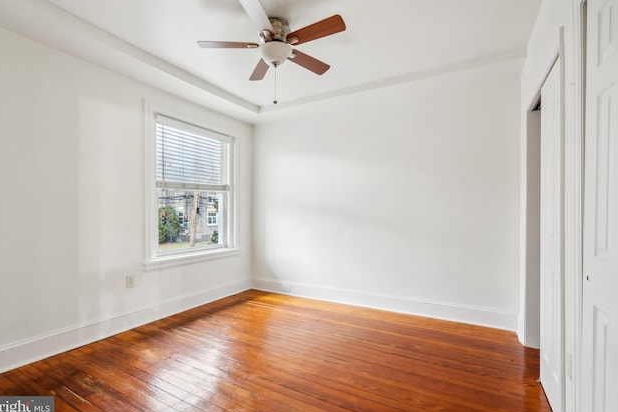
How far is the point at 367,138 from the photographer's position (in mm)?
3772

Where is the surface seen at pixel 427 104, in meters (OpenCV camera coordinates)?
(1.33, -1.14, 3.43)

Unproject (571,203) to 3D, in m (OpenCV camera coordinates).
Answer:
(1.17, -0.01, 1.37)

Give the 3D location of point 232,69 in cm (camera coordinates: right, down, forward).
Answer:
(-76, -135, 301)

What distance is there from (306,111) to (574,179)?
10.3 feet

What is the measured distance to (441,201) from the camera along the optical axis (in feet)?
11.0

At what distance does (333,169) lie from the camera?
4.00 m

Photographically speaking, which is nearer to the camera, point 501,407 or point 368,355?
point 501,407

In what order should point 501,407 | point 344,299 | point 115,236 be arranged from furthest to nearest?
point 344,299 → point 115,236 → point 501,407

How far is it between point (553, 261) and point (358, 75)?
2.33m

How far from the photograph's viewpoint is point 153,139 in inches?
128

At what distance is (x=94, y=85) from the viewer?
2.73m

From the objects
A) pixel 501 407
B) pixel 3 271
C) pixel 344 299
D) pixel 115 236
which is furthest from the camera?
pixel 344 299

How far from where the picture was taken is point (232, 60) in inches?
111

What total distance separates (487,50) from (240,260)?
3.78 meters

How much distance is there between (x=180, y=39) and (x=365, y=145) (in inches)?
89.2

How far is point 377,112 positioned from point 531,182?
1.81 meters

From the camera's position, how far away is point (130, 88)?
9.88 ft

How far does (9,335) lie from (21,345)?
11 cm

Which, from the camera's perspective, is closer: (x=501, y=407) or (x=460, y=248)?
(x=501, y=407)

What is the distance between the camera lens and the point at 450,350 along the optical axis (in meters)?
2.61

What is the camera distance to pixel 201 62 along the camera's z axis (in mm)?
2869

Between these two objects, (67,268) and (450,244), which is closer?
(67,268)
